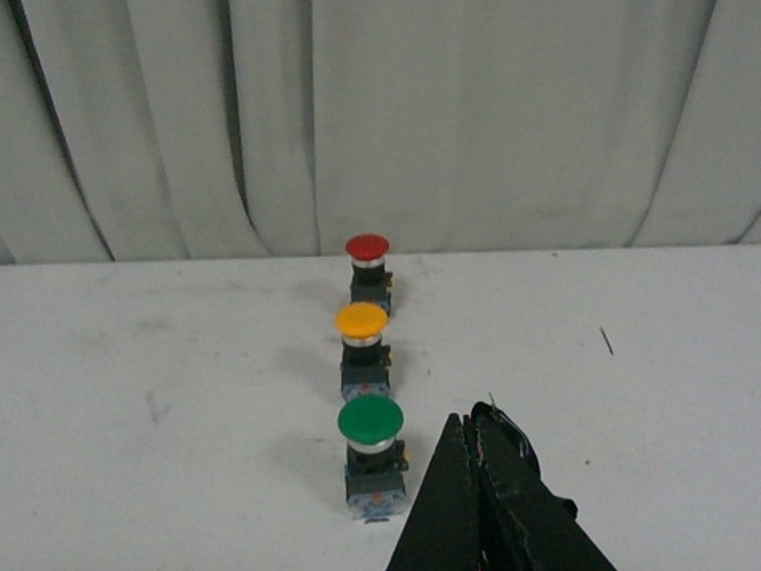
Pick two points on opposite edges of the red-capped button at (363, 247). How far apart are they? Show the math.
Actual span ≈ 3.7 cm
Opposite edges: (345, 247), (388, 247)
Apparent span = 388 − 345 = 43 px
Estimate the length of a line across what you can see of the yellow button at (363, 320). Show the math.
Actual span ≈ 3.7 cm
Opposite edges: (335, 320), (386, 320)
Apparent span = 386 − 335 = 51 px
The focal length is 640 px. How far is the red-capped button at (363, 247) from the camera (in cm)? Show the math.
Depth = focal length × actual span ÷ apparent span = 640 × 3.7 ÷ 43 = 55.1 cm
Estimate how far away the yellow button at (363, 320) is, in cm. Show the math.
Depth = focal length × actual span ÷ apparent span = 640 × 3.7 ÷ 51 = 46.4 cm
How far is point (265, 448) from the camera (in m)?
0.46
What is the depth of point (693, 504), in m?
0.41
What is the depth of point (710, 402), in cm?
48.4
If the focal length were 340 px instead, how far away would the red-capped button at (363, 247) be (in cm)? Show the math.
Depth = focal length × actual span ÷ apparent span = 340 × 3.7 ÷ 43 = 29.3 cm
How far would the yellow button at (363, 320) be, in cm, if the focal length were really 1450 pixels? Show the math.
Depth = focal length × actual span ÷ apparent span = 1450 × 3.7 ÷ 51 = 105.2 cm
